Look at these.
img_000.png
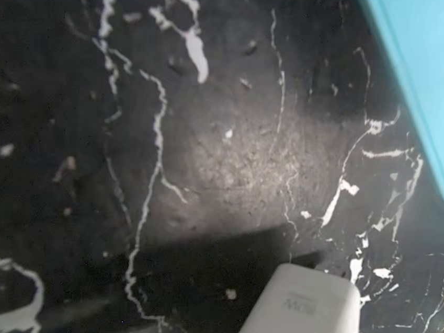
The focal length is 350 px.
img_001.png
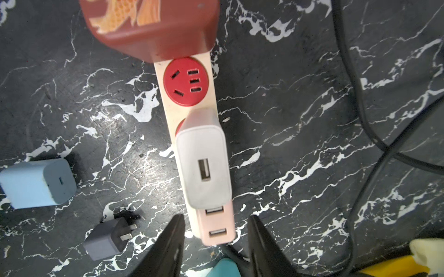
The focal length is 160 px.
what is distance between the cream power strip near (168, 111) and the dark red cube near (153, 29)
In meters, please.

0.073m

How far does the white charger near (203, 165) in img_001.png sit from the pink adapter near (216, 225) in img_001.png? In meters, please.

0.050m

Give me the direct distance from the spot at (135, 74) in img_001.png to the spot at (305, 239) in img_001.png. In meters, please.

0.290m

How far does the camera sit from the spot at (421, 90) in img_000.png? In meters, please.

0.075m

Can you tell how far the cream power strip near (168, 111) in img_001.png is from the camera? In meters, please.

0.132m

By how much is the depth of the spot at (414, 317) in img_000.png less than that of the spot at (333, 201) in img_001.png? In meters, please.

0.028m

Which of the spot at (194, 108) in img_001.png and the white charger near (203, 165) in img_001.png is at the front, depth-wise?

the white charger near (203, 165) in img_001.png

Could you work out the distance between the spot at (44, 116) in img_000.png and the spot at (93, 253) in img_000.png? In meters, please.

0.034m

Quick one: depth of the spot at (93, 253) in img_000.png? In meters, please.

0.098m

